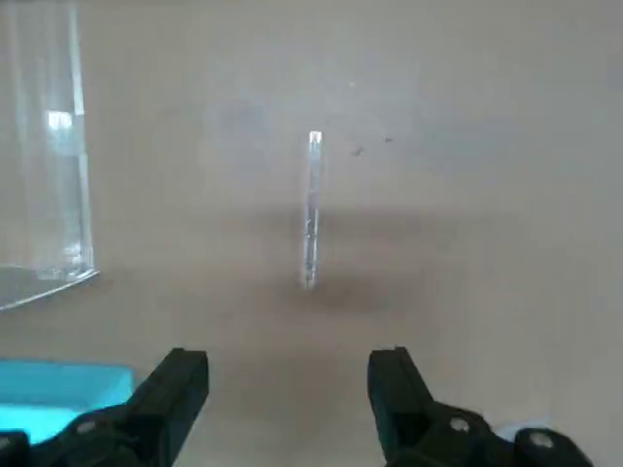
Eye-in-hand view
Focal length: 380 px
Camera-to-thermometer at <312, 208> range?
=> It's roughly 42.6 centimetres from the lens.
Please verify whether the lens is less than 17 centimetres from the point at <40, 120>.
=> no
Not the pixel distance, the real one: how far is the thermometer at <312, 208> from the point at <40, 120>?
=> They're about 32.2 centimetres apart.
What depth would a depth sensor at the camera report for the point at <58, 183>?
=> It's roughly 43.2 centimetres from the lens.
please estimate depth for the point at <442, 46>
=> It's roughly 38.9 centimetres from the lens.
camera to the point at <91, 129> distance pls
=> It's about 41.9 centimetres away.
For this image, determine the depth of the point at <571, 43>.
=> 38.4 centimetres from the camera.
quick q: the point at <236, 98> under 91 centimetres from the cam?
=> yes
